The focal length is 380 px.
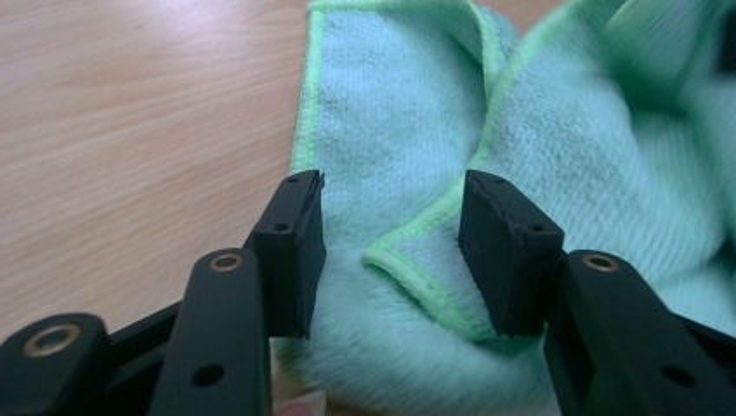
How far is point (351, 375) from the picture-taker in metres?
0.084

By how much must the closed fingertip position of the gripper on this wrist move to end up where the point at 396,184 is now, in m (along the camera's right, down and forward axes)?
(0.004, -0.003, 0.010)

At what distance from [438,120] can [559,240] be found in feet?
0.251

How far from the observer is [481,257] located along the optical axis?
91mm

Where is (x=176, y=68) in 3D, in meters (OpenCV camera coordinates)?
(-0.073, -0.053, 0.143)

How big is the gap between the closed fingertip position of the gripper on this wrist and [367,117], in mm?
37

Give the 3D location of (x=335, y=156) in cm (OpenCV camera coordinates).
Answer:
(-1.0, -1.6, 12.0)

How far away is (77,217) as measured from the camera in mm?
111

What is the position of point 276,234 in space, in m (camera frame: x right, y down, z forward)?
(-0.018, 0.005, 0.075)

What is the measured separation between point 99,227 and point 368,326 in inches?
3.37

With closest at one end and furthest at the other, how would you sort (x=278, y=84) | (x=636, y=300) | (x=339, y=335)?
1. (x=636, y=300)
2. (x=339, y=335)
3. (x=278, y=84)

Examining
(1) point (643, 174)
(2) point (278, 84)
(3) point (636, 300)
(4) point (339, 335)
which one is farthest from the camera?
(2) point (278, 84)

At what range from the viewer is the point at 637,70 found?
0.406 ft

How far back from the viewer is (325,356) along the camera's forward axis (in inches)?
3.34

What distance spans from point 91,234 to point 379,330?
89 mm

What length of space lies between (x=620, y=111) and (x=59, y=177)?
178mm

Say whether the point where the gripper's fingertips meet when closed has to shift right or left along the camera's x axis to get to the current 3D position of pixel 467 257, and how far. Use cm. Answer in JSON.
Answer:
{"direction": "right", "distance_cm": 2.2}

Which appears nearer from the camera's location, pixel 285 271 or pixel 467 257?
pixel 285 271

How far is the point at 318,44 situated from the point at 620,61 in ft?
0.359

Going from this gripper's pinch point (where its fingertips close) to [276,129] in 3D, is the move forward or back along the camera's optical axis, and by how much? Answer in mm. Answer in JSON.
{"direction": "forward", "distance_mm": 26}

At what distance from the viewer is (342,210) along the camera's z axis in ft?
0.357

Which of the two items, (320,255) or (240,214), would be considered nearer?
(320,255)

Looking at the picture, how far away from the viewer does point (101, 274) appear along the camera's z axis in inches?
4.12

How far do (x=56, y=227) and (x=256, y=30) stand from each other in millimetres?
103

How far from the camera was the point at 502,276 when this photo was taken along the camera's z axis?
8.0 centimetres

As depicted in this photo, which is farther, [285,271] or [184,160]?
[184,160]

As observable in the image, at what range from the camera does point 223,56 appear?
0.485 ft
